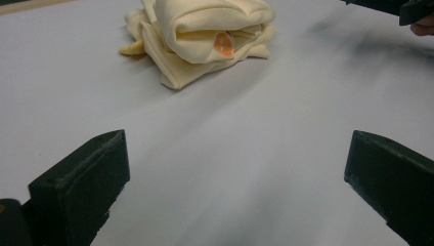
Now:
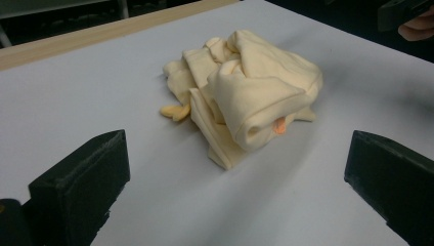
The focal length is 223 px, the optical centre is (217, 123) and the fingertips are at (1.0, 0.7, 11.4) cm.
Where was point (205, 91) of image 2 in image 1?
[156, 24]
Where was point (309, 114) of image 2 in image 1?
[264, 51]
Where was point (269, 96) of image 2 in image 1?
[198, 2]
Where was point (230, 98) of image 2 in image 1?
[164, 8]
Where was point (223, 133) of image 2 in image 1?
[172, 58]
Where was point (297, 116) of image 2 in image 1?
[251, 52]
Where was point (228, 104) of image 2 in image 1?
[162, 14]
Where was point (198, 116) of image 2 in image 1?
[148, 44]
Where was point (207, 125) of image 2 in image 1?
[155, 50]
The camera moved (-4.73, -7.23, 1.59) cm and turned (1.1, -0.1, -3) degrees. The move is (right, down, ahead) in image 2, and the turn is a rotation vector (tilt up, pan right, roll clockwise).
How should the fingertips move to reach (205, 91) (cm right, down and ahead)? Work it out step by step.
In image 1: (156, 24)
Lens distortion: small
Corrected for the turn = (156, 24) rotated by (-1.1, 0.1, 3) degrees = (162, 26)
Parallax in y = 26 − 91 = -65 px
Pixels from centre = 26 − 123 = -97 px
Depth = (focal length × move down − pixels from centre × move ahead) / parallax = (223 × (-7.23) − (-97) × 1.59) / (-65) = (-1612.29 − (-154.23)) / (-65) = -1458.06 / (-65) = 22.4 cm
Right of the camera = (x − centre x) × depth / focal length = (205 − 217) × 22.4 / 223 = -1.2 cm
Down from the camera = (y − centre y) × depth / focal length = (91 − 123) × 22.4 / 223 = -3.2 cm
Offset = (right, down, depth) − fingertips = (-1.2, -3.2, 22.4) − (1.0, 0.7, 11.4) = (-2.2, -3.9, 11.0) cm
If I closed now, would that point be between the fingertips? no
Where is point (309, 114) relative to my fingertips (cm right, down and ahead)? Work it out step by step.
In image 1: (264, 51)
Lens distortion: small
Corrected for the turn = (264, 51) rotated by (-1.1, 0.1, 3) degrees = (268, 58)
Parallax in y = 58 − 114 = -56 px
Pixels from centre = 58 − 123 = -65 px
Depth = (focal length × move down − pixels from centre × move ahead) / parallax = (223 × (-7.23) − (-65) × 1.59) / (-56) = (-1612.29 − (-103.35)) / (-56) = -1508.94 / (-56) = 26.9 cm
Right of the camera ≈ 11.3 cm
Down from the camera ≈ -1.1 cm
Offset = (right, down, depth) − fingertips = (11.3, -1.1, 26.9) − (1.0, 0.7, 11.4) = (10.3, -1.8, 15.5) cm
If I closed now, would that point be between the fingertips? no
